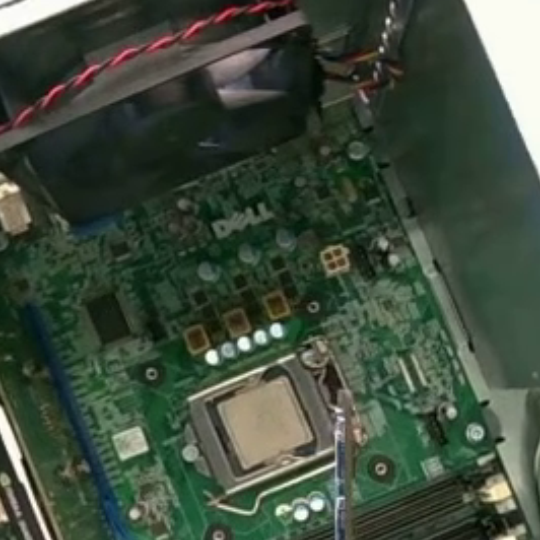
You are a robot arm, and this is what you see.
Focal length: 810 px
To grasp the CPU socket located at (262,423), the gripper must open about 5.5cm.
